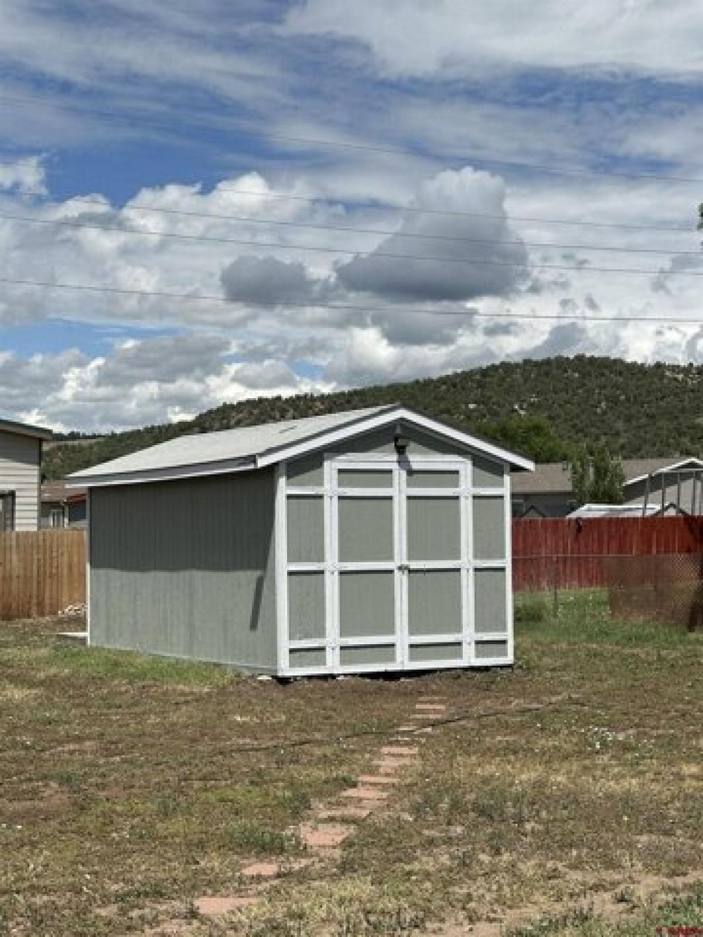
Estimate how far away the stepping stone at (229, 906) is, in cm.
744.1
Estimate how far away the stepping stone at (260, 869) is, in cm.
816.4
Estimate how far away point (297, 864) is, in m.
8.305
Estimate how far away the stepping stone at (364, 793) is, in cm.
1039.8
